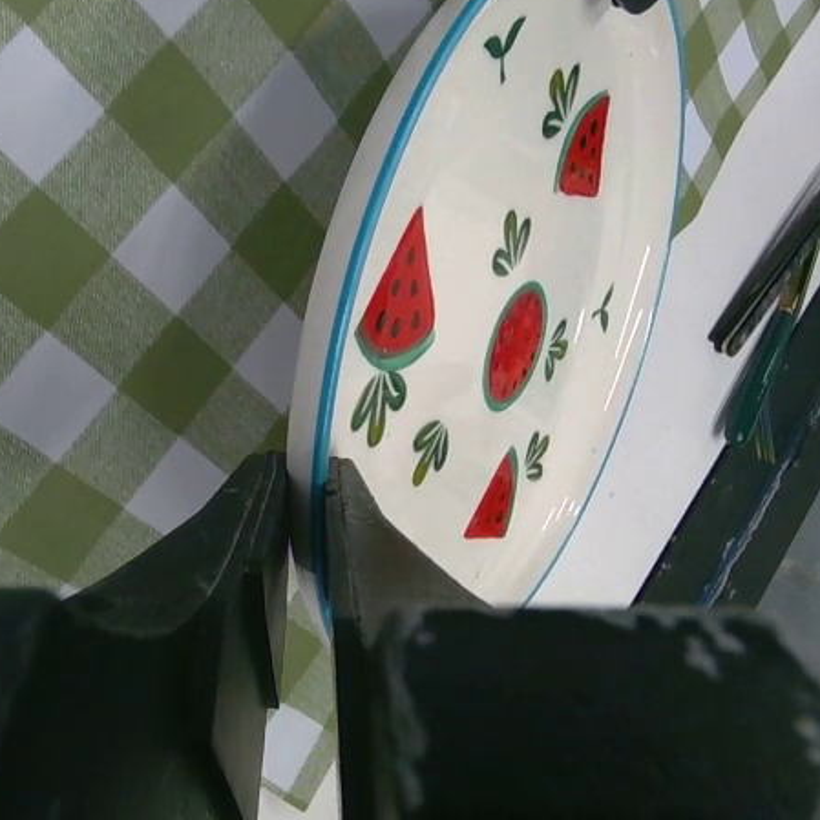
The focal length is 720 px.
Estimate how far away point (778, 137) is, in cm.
35.5
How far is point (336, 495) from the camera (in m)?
0.114
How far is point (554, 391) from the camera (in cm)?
24.7
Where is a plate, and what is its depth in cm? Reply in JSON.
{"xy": [492, 271], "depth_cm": 18.5}
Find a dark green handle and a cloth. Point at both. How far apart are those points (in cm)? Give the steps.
Dark green handle: at (771, 349), depth ≈ 38.4 cm
Cloth: at (41, 170), depth ≈ 16.7 cm
Gap in the image plane ≈ 30.9 cm
Depth gap = 38.4 − 16.7 = 21.7 cm
Straight-line distance = √(gap in the image plane² + depth gap²) = √(30.9² + 21.7²) = 37.8 cm
